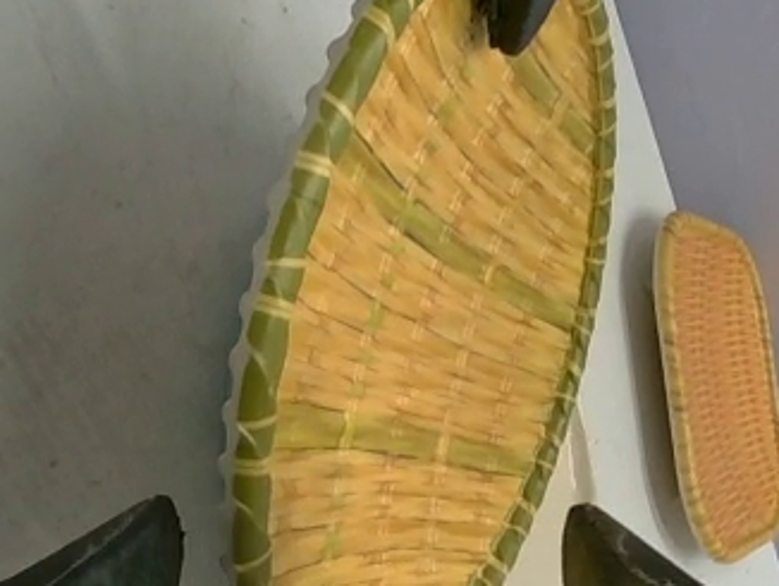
how far till the fingertips are even with the round woven plate at <431, 257>
Report lengths in mm.
Answer:
68 mm
